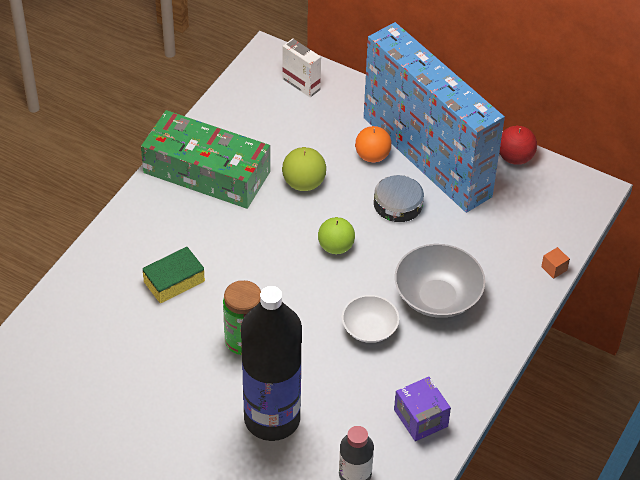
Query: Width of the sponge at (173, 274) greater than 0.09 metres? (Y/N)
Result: N
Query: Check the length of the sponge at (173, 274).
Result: Probably 0.09 metres.
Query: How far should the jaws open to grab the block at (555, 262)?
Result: Looks like 0.04 metres.
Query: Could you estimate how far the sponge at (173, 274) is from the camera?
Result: It's 2.62 metres away.
